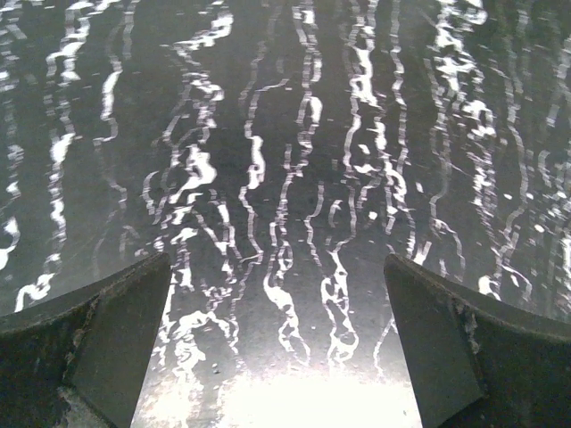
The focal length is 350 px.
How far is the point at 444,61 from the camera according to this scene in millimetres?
380

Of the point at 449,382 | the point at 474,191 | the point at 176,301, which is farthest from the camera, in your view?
the point at 474,191

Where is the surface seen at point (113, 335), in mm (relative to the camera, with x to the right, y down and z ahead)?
(-47, 34, 100)

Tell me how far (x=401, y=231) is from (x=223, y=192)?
18.1 centimetres

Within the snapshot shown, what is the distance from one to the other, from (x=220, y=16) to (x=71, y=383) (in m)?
0.363

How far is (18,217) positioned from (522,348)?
1.194 ft

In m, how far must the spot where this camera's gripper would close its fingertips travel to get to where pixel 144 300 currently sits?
0.055

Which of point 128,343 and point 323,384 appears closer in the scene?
point 128,343

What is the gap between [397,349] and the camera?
13.22 inches

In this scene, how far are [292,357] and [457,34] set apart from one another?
1.275 feet

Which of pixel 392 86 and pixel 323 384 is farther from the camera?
pixel 392 86

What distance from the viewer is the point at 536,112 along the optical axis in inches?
15.33

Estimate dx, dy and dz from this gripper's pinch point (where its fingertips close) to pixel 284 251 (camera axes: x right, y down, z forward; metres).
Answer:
(0.006, 0.013, 0.183)

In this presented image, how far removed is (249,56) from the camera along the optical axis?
0.350m

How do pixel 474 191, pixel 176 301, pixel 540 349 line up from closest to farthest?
pixel 540 349
pixel 176 301
pixel 474 191

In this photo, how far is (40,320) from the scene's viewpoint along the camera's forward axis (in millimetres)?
76

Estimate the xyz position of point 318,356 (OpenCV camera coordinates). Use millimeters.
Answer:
(37, 130, 325)

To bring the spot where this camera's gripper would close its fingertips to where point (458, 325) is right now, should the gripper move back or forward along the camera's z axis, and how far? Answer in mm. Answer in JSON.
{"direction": "back", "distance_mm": 61}

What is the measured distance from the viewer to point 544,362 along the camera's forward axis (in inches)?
2.35

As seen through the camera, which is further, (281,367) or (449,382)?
(281,367)

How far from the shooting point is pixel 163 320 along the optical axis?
0.310m

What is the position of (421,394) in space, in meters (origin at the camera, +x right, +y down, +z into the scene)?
(0.046, 0.057, 0.112)

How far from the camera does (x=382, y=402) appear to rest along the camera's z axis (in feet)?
1.076

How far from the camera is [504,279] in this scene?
0.360 meters

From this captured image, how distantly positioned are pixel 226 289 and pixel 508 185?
31.6cm

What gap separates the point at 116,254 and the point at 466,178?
0.355m

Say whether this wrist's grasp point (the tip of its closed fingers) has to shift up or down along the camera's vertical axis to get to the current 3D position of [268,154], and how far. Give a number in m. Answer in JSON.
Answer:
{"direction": "up", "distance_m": 0.079}
